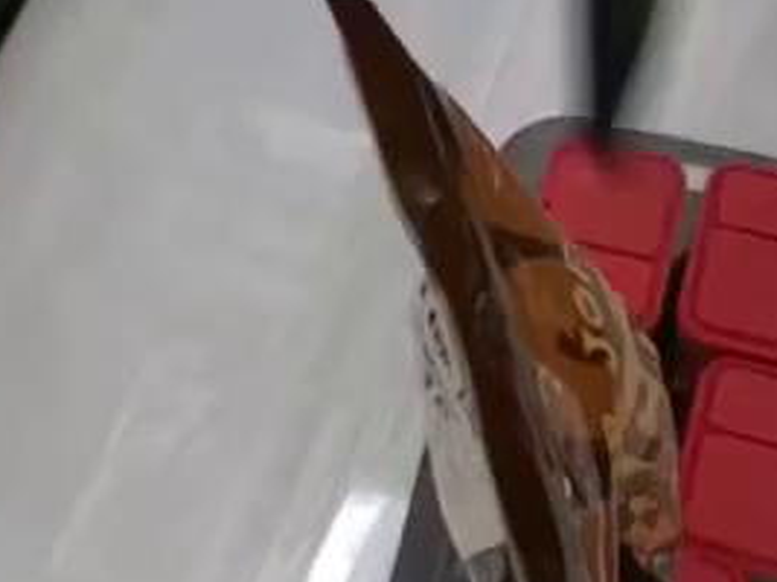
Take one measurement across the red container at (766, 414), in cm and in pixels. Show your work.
Physical size ≈ 6.3 cm
Opposite edges: (736, 564), (776, 370)
Size in the image = √((776 − 736)² + (564 − 370)²) = 198 px
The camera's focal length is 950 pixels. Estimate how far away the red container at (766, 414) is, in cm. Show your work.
Depth = focal length × physical size ÷ size in the image = 950 × 6.3 ÷ 198 = 30.2 cm
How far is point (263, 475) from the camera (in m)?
0.385
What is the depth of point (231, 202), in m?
0.408
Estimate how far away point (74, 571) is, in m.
0.379
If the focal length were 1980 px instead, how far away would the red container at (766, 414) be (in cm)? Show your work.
Depth = focal length × physical size ÷ size in the image = 1980 × 6.3 ÷ 198 = 63.0 cm
